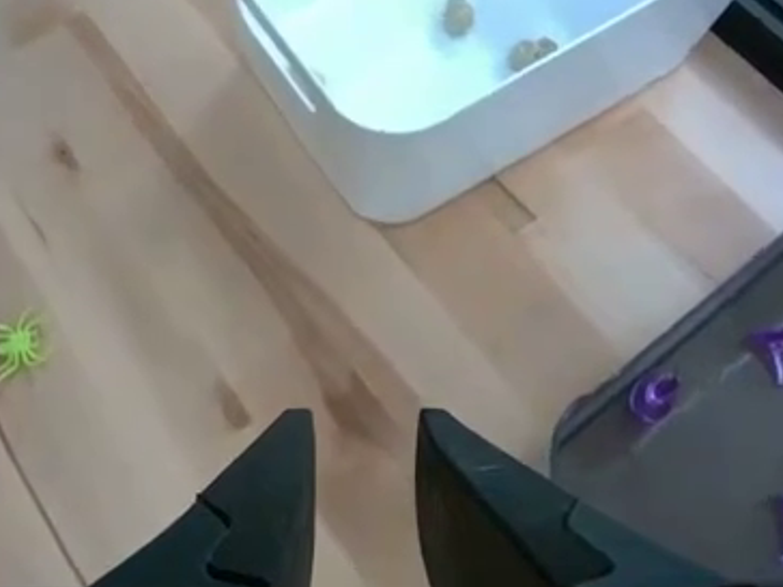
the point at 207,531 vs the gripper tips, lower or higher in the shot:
lower
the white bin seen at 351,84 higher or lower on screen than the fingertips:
higher
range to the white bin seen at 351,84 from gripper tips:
243 millimetres
